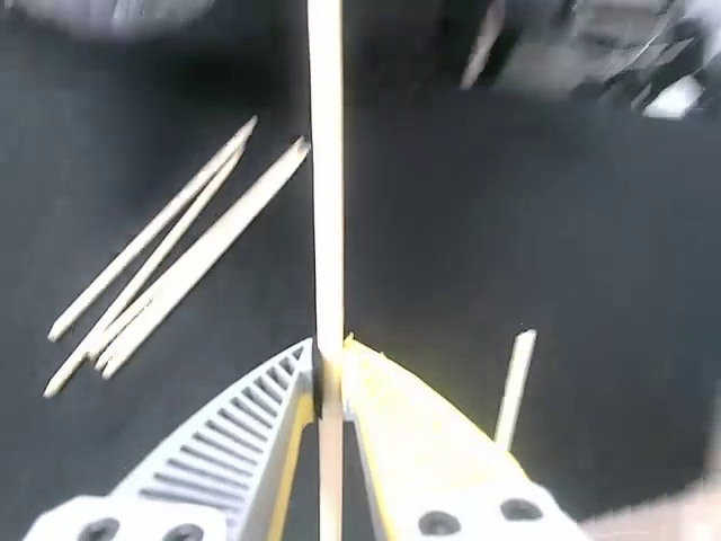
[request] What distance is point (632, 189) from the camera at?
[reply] roughly 413 millimeters
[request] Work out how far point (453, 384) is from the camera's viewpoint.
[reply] roughly 311 millimeters
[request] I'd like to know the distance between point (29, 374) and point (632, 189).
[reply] roughly 446 millimeters
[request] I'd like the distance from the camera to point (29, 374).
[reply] roughly 295 millimeters
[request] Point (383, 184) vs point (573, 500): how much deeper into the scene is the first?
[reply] roughly 118 millimeters
